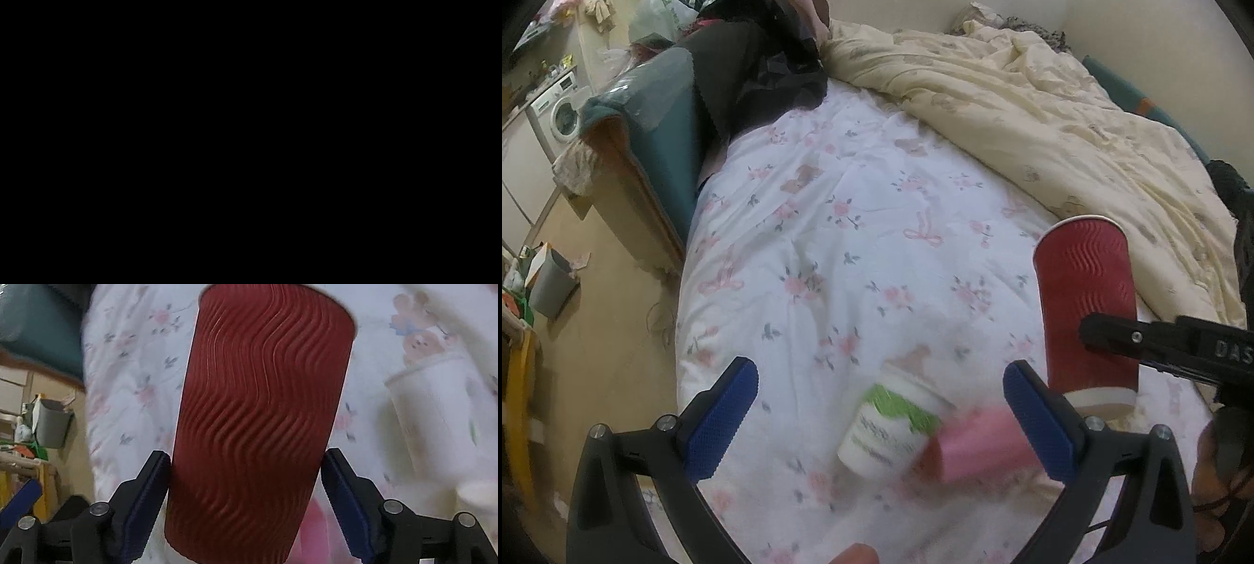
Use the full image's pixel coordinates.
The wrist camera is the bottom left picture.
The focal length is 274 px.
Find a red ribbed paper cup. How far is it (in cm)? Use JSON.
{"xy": [261, 425], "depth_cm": 9.7}
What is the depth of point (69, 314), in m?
0.431
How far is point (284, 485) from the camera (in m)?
0.098
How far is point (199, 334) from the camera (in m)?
0.116
